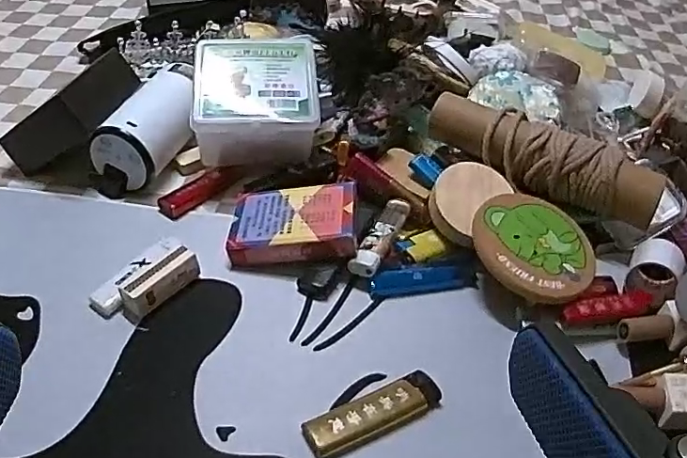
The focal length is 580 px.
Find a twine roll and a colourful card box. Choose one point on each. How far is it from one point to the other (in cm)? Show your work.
Twine roll: pixel (545, 155), depth ~ 40.1 cm
Colourful card box: pixel (296, 228), depth ~ 39.3 cm
Offset across the image ~ 19.5 cm
Depth offset = 40.1 - 39.3 = 0.8 cm
Distance = sqrt(offset across the image**2 + depth offset**2) = sqrt(19.5**2 + 0.8**2) = 19.5 cm
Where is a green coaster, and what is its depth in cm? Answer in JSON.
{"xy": [536, 246], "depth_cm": 36.5}
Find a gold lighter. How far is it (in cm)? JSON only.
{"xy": [371, 414], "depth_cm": 29.3}
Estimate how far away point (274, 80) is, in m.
0.46
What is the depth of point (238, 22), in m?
0.66
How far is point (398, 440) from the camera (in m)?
0.29
